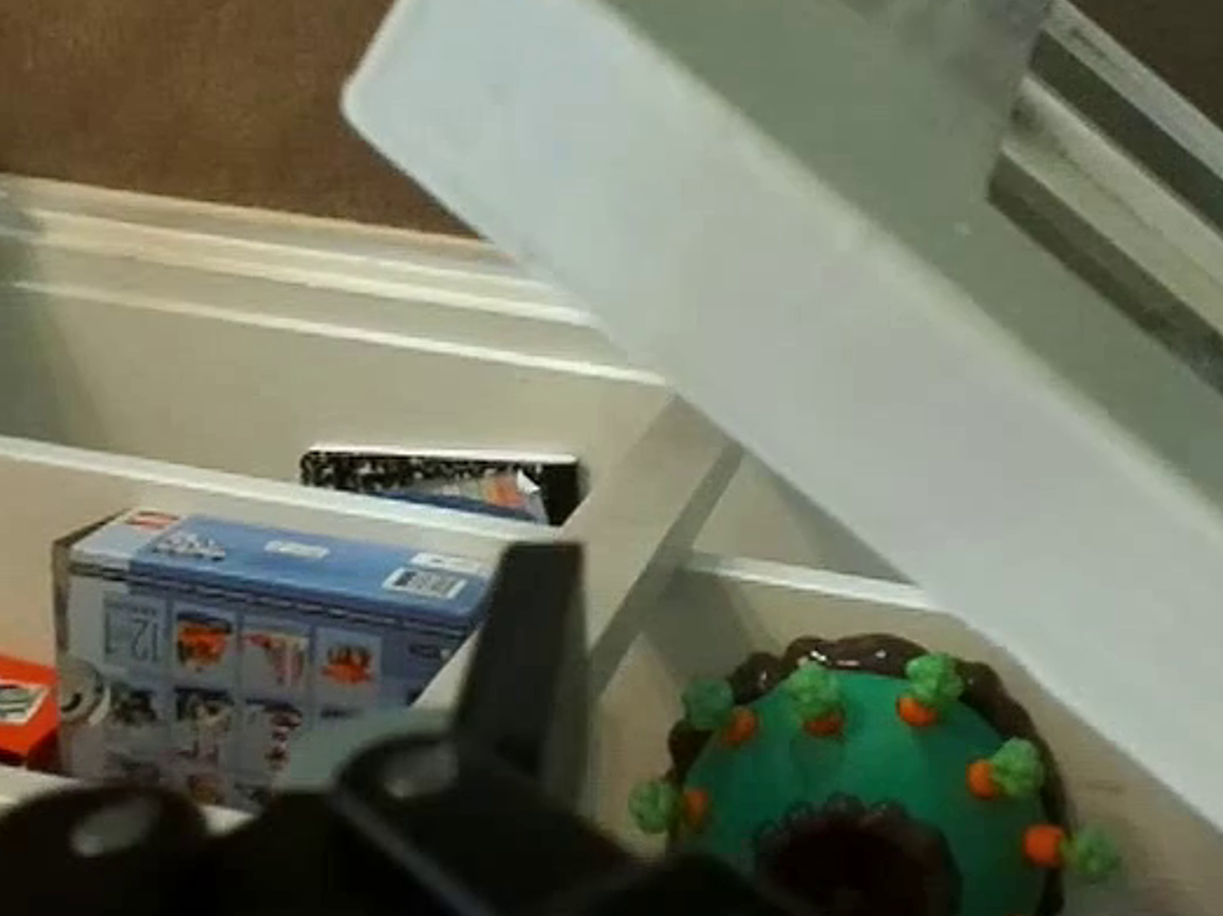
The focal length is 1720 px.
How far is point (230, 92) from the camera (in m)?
1.199
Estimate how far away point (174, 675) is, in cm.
78.7
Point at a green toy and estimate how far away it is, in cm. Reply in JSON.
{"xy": [704, 774], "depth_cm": 78.2}
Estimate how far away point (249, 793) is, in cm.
79.7
